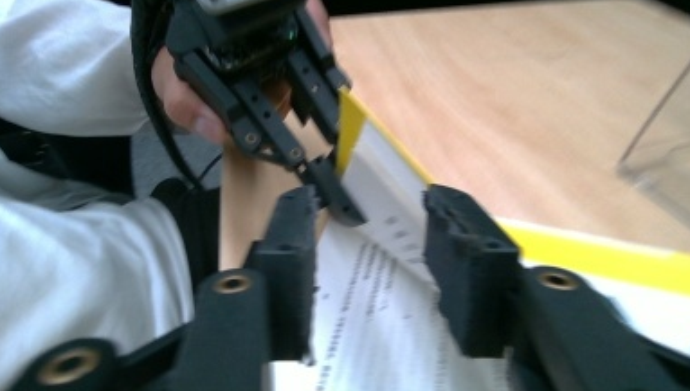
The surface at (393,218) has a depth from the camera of 0.19 m.
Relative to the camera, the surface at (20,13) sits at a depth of 0.26 m.
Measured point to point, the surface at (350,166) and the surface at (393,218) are 0.03 m apart.
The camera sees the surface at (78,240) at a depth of 0.25 m.
